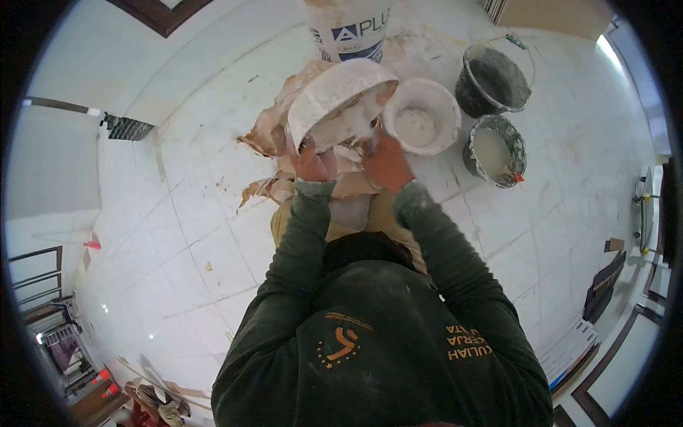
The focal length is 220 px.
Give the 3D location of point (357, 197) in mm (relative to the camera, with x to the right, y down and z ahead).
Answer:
(48, -46, 677)

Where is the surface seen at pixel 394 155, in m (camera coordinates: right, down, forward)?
(0.082, -0.088, 0.327)

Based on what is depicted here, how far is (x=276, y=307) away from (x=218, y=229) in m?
0.73

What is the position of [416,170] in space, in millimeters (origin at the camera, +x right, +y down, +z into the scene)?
(285, -160, 802)

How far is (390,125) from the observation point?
62.9 cm

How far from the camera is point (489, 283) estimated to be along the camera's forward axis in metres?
0.27

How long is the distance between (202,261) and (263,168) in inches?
21.13

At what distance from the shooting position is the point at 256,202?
80.0 centimetres

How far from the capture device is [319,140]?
352 millimetres

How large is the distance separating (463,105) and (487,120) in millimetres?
172

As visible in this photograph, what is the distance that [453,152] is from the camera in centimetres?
76.0

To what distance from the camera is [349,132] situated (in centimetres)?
36.7

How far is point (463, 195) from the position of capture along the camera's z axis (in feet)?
2.44

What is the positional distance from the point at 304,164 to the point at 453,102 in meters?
0.56

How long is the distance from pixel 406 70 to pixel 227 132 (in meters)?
0.79

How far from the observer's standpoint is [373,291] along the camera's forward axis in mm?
327

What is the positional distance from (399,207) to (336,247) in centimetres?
20.6

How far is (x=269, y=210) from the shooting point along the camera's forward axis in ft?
2.79
